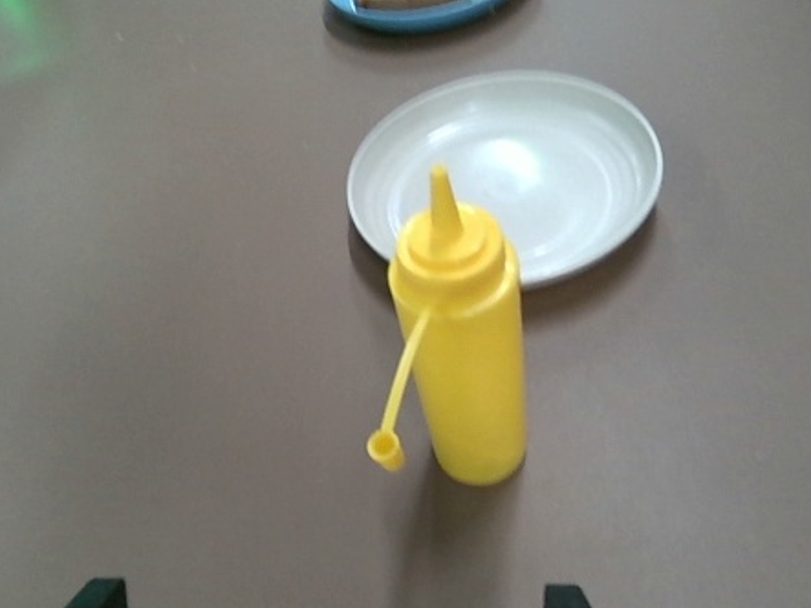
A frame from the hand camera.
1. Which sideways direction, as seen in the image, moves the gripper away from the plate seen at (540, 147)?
Left
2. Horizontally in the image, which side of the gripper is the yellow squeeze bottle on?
Right
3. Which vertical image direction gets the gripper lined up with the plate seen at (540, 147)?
Up
